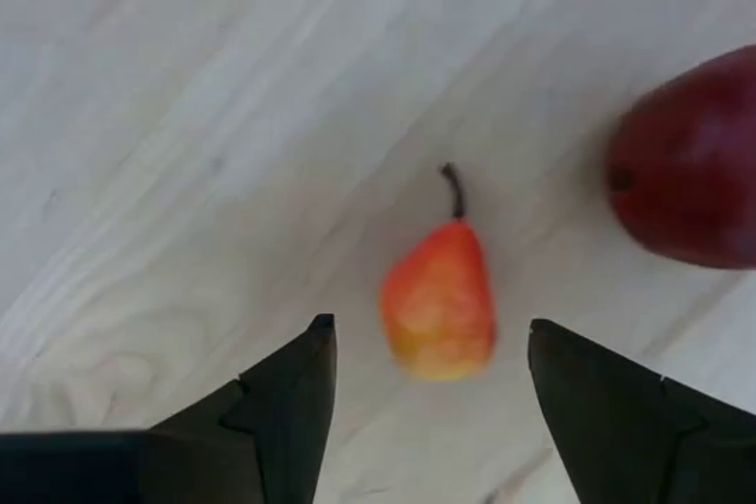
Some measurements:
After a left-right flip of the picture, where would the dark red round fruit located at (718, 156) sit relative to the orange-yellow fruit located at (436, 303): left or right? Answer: Left
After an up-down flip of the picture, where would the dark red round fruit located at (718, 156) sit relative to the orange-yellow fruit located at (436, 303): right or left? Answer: Right
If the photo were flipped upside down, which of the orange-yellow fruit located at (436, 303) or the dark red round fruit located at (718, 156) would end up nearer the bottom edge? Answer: The dark red round fruit
